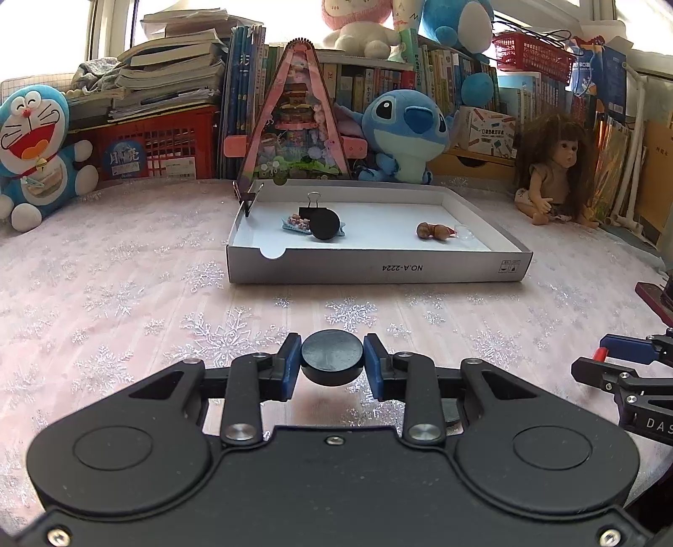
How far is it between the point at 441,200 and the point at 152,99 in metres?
0.532

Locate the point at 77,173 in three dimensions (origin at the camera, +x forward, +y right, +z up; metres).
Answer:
(0.411, -0.470, 0.167)

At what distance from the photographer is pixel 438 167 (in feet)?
1.906

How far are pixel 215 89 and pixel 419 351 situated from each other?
51.0 cm

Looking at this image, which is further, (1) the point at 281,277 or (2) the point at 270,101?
(2) the point at 270,101

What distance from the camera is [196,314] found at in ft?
0.724

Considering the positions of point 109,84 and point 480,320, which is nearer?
point 480,320

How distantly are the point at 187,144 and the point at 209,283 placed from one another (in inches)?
14.45

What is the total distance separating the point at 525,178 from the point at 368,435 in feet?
2.202

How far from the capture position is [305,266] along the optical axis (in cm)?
25.8

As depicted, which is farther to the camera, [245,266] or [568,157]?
[568,157]

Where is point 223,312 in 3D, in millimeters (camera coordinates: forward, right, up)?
(227, -84, -36)

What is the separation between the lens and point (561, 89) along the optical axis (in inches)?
21.38

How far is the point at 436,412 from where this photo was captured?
67mm

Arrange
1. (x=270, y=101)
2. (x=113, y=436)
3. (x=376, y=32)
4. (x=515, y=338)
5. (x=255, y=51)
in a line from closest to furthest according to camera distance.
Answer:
(x=113, y=436) < (x=515, y=338) < (x=270, y=101) < (x=255, y=51) < (x=376, y=32)

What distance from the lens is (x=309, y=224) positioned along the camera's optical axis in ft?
1.116

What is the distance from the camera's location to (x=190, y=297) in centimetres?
23.9

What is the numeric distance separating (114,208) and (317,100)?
35.4 centimetres

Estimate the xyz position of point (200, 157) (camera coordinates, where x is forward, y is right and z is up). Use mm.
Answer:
(506, -241, 194)

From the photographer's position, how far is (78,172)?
1.350ft

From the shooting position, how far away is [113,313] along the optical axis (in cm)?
20.7

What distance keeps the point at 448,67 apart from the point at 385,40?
0.483 feet

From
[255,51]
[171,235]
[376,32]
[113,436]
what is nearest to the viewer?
[113,436]
